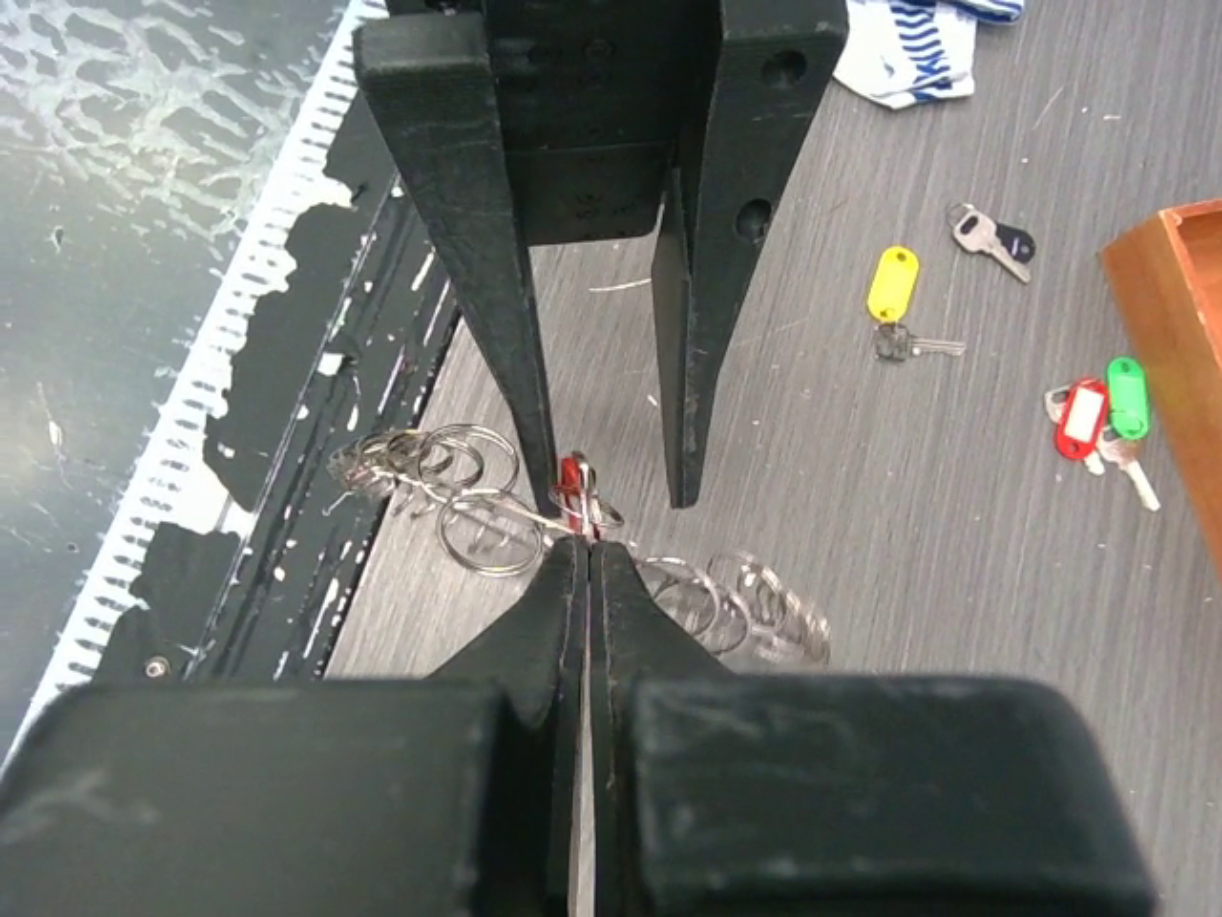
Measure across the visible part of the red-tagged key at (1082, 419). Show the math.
Physical size ≈ 4.9 cm
Edges: (1069, 459), (1097, 380)
Apparent size = √((1097 − 1069)² + (459 − 380)²) = 84 px
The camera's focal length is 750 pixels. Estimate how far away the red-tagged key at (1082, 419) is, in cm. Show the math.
Distance from the camera = focal length × physical size / apparent size = 750 × 4.9 / 84 = 43.8 cm
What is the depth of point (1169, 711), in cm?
39.3
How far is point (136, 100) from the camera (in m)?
0.429
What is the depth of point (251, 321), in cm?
40.8
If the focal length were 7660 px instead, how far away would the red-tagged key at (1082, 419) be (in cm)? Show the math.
Distance from the camera = focal length × physical size / apparent size = 7660 × 4.9 / 84 = 446.8 cm
